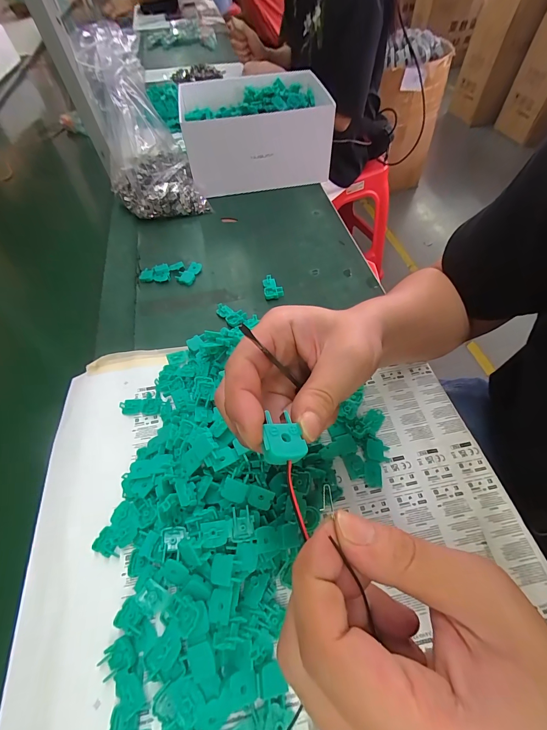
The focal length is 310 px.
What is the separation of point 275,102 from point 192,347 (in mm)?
542

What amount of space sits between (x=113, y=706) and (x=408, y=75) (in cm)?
204.2

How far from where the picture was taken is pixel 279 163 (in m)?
0.563

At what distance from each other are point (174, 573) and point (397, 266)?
1.573 metres

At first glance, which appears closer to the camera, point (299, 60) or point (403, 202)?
point (299, 60)

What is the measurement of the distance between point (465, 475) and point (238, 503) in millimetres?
217

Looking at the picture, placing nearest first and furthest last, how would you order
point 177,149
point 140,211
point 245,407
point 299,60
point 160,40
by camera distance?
1. point 245,407
2. point 140,211
3. point 177,149
4. point 299,60
5. point 160,40

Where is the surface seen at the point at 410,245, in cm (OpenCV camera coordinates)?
(69.5, -60.6, 159.1)

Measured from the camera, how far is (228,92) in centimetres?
61.7

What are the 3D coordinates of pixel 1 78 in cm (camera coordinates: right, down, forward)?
(-87.3, -91.7, 100.6)

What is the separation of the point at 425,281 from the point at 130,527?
1.245ft

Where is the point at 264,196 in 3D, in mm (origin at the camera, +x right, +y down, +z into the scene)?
(-17, -320, 597)

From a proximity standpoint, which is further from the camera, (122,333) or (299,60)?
(299,60)

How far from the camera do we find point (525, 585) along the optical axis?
254mm

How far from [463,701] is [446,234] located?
1871 mm

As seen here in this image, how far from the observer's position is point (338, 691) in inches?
3.81

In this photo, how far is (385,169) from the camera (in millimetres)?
1107

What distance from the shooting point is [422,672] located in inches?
3.98

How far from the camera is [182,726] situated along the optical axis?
20.6cm

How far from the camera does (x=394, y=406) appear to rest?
34.1cm

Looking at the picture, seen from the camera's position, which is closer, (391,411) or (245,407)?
(245,407)

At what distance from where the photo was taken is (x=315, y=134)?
0.535 m

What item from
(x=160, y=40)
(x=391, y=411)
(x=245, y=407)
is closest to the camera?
(x=245, y=407)
